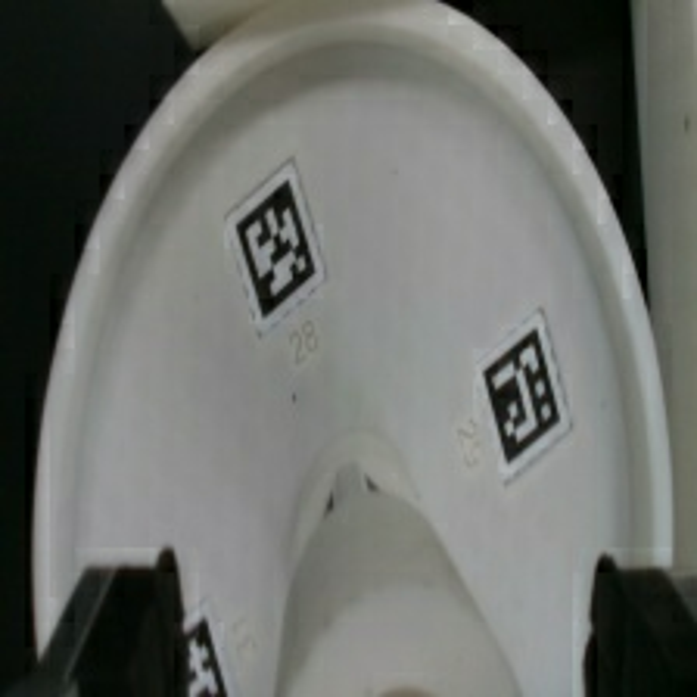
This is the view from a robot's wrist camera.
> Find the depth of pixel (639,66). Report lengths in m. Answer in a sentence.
It's roughly 0.167 meters from the lens.
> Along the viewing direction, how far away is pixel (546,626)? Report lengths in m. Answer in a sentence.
Pixel (546,626) sits about 0.172 meters away.
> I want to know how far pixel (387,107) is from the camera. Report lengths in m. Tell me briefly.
0.164 meters, roughly.
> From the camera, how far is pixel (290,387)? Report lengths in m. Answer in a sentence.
I'd estimate 0.166 meters.
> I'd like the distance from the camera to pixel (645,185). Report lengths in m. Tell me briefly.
0.166 meters.
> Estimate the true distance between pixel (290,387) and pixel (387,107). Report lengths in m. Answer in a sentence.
It's about 0.062 meters.
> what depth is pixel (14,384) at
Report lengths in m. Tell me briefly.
Looks like 0.165 meters.
